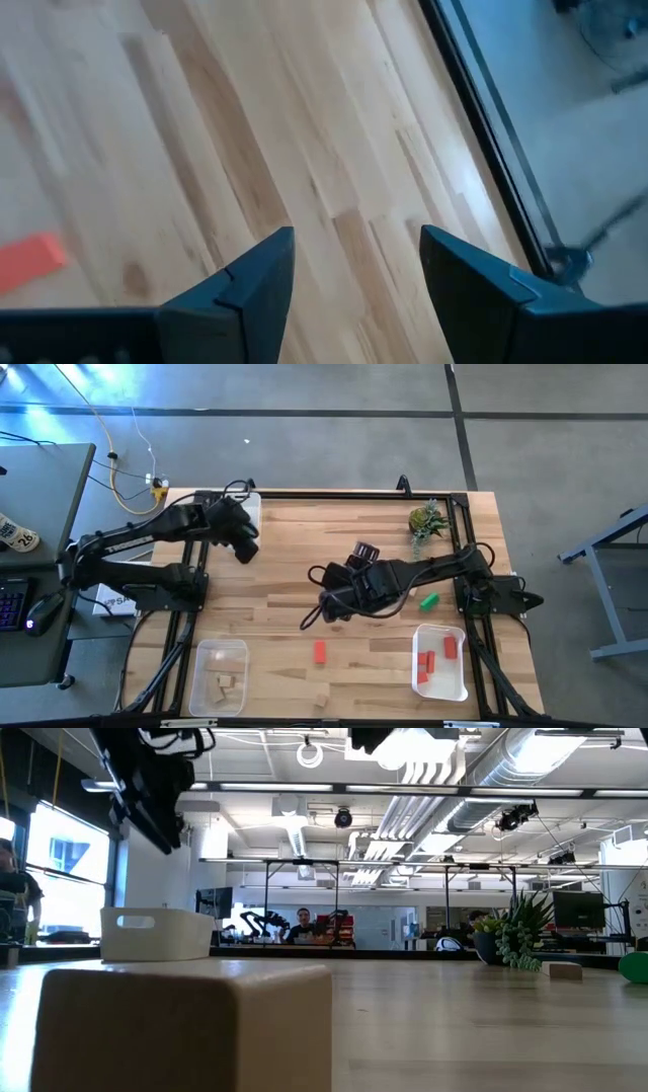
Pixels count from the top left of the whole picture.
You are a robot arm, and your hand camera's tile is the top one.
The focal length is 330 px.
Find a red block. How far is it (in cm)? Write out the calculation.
Location: (29, 259)
Edge pixels: (18, 240), (34, 277)
Size in pixels = √((34 - 18)² + (277 - 240)²) = 40 px
Physical size ≈ 3.1 cm
Distance from the camera = focal length · physical size / size in pixels = 330 · 3.1 / 40 = 25.6 cm
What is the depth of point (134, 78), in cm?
31.6
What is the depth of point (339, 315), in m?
0.362
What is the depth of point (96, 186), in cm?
28.8
